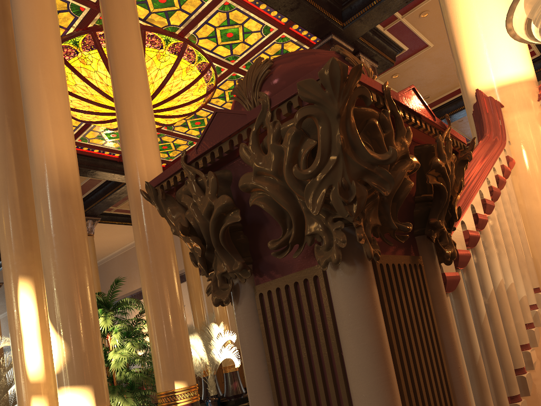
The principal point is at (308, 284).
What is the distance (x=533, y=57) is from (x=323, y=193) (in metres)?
11.7

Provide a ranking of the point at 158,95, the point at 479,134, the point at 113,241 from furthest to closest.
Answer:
1. the point at 113,241
2. the point at 158,95
3. the point at 479,134

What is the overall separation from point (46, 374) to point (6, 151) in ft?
6.73

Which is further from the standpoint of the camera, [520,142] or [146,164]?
[146,164]

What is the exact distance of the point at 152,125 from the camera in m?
4.44

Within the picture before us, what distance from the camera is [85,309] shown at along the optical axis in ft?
11.6

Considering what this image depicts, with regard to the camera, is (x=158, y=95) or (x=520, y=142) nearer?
(x=520, y=142)

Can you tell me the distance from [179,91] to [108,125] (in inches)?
63.7

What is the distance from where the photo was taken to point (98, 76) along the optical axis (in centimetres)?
716

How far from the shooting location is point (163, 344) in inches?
160

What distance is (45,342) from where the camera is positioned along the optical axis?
404 cm

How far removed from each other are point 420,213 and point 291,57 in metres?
0.36

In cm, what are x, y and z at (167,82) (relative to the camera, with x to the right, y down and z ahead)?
(-235, -334, 760)

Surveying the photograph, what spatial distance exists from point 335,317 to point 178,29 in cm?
780

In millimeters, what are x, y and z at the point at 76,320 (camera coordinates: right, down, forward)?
(-1736, 266, 3477)

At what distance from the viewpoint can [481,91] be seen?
7.00 ft

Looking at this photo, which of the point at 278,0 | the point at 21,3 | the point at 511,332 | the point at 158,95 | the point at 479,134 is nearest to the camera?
the point at 511,332

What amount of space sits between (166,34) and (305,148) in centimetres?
761

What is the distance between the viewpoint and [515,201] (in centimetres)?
209

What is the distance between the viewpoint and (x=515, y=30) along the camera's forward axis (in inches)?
62.3

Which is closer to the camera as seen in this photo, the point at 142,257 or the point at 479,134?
the point at 479,134

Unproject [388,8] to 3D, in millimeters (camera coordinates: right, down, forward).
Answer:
(1215, -4296, 7150)

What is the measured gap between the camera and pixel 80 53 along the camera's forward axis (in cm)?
684
